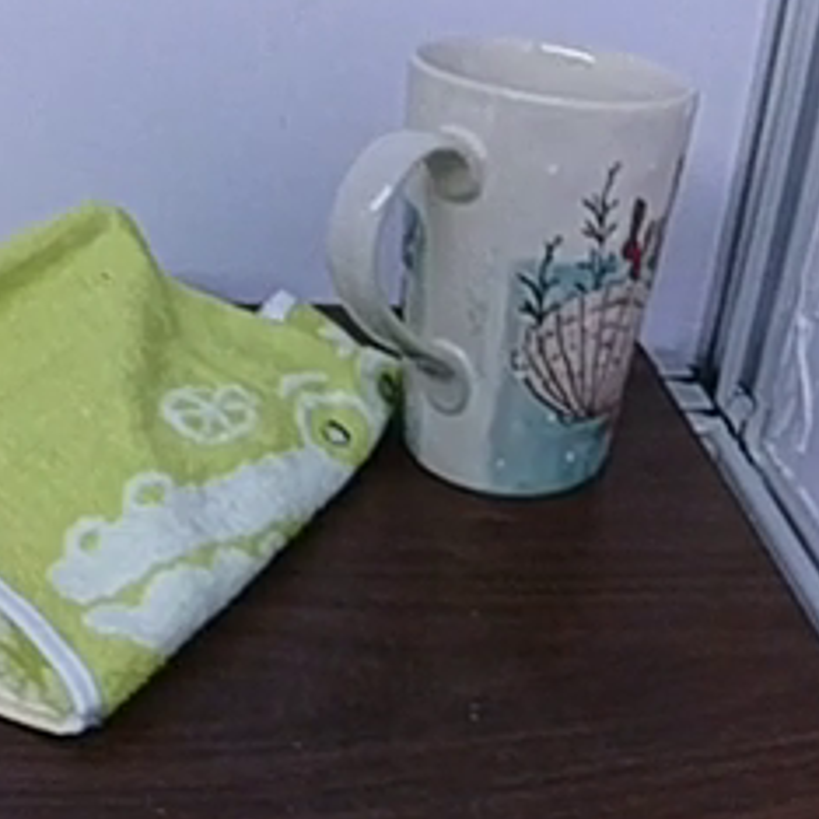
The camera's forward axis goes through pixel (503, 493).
> From the gripper camera's point of view, where exactly is the white mug? Please answer with x, y, z in inches using the axes x right, y down, z forward.
(0.3, -3.6, 13.0)
